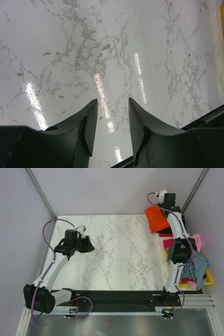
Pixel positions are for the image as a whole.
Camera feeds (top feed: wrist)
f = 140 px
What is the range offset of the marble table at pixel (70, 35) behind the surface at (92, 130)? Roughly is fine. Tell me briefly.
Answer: That's about 17cm.
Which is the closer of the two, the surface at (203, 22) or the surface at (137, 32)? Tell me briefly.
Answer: The surface at (137, 32) is closer.
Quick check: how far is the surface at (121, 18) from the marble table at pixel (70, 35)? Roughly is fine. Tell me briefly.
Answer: About 13cm, straight-line.
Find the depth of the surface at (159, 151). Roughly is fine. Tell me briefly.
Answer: Close to 6cm.
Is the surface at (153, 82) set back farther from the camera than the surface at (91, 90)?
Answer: yes
